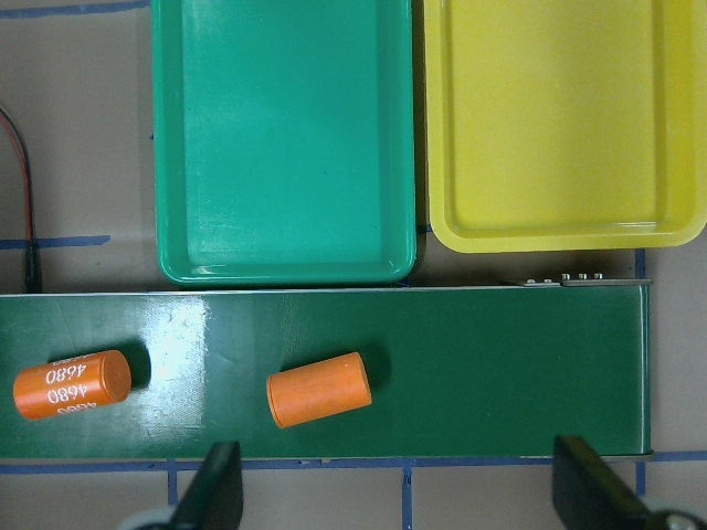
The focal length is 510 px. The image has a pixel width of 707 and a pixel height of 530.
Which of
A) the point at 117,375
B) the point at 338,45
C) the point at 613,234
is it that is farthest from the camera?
the point at 338,45

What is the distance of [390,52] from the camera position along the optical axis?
506mm

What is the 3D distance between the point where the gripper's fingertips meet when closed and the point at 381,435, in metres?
0.313

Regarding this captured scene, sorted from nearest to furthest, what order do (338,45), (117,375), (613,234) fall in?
(117,375), (613,234), (338,45)

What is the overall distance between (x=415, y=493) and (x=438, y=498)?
23 mm

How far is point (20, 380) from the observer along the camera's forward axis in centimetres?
44.3

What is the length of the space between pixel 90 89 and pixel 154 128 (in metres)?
0.078

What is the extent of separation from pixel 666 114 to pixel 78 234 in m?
0.603

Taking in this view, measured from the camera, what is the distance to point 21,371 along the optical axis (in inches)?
18.32

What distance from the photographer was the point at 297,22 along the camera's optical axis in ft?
1.685

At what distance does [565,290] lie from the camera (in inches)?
17.68

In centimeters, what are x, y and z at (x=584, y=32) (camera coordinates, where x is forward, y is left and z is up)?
(50.6, -22.6, 23.0)

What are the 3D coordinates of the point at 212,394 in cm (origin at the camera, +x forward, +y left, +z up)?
(46.3, 12.9, -11.7)

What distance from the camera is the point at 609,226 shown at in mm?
512

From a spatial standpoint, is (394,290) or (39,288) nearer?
(394,290)

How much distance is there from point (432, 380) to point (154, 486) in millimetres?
317

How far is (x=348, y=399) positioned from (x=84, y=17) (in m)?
0.465

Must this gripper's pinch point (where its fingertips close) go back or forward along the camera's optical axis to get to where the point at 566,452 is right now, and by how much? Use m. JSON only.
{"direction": "back", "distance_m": 0.024}

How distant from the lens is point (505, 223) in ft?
1.689

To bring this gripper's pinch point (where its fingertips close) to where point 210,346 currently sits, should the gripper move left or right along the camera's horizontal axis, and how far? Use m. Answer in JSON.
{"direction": "left", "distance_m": 0.142}

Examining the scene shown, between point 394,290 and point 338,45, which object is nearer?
point 394,290

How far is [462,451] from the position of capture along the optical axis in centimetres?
45.4

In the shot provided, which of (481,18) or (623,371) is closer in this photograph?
(623,371)

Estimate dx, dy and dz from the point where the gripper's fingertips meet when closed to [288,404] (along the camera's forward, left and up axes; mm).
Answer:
(276, 68, -61)

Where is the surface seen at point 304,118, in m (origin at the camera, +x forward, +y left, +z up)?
(0.517, 0.052, 0.147)

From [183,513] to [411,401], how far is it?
0.363 metres

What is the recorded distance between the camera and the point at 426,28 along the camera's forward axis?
0.486m
